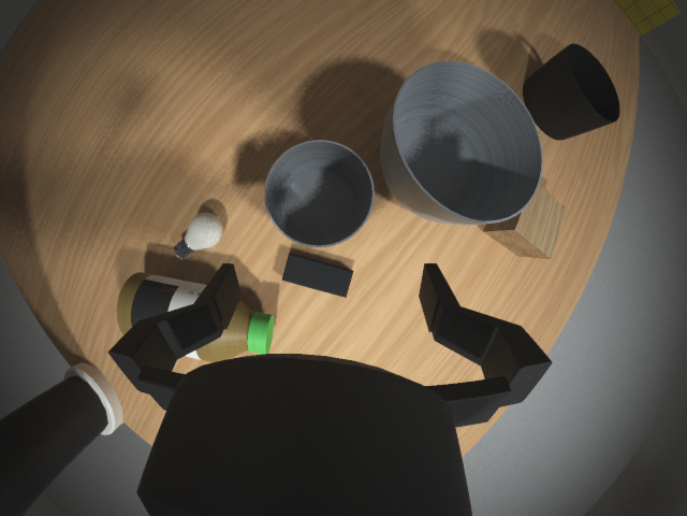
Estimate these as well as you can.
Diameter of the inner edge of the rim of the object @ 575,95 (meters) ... 0.084 meters
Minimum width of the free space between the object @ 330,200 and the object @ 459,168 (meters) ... 0.012 meters
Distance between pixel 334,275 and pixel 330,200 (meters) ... 0.059 meters
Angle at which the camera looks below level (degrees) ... 85 deg
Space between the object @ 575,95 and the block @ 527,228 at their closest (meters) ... 0.094 meters
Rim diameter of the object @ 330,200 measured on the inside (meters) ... 0.067 meters
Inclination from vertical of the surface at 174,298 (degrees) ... 45 deg
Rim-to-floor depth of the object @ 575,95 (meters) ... 0.074 meters
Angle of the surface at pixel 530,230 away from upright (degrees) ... 90 deg
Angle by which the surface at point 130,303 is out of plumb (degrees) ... 69 deg
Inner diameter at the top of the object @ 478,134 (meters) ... 0.104 meters
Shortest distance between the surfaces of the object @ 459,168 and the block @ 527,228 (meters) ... 0.018 meters
